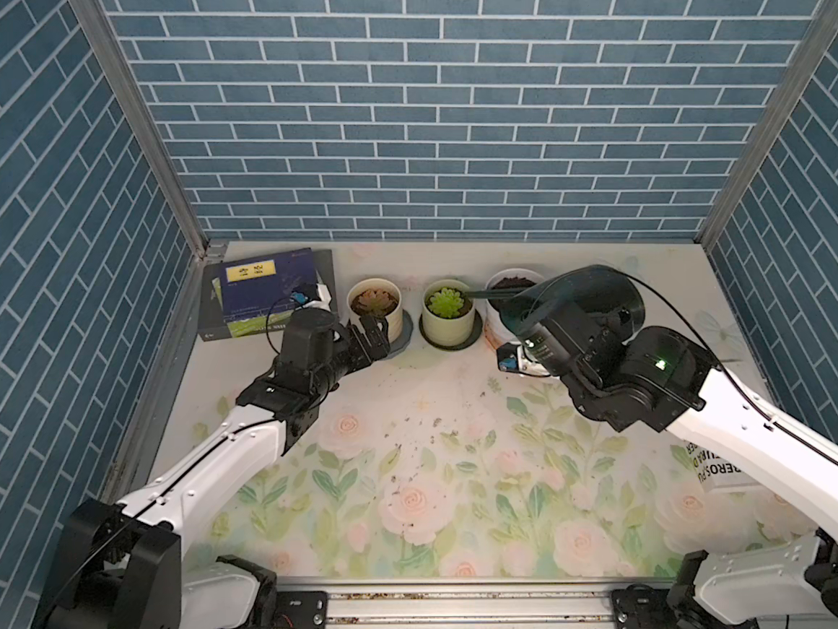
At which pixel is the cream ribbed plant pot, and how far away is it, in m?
(395, 321), 1.005 m
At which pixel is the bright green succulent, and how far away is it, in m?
(447, 302), 1.003 m
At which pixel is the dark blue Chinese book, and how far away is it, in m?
(260, 284), 1.053 m
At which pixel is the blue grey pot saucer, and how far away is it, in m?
(399, 345), 1.043 m
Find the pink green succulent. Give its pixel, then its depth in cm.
(377, 302), 101.3 cm
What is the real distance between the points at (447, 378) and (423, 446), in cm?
14.4
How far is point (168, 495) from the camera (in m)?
0.463
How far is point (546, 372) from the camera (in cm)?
53.9
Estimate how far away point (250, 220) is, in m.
1.223
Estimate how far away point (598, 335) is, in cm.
51.8
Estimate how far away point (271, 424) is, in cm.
57.6
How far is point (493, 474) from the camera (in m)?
0.893
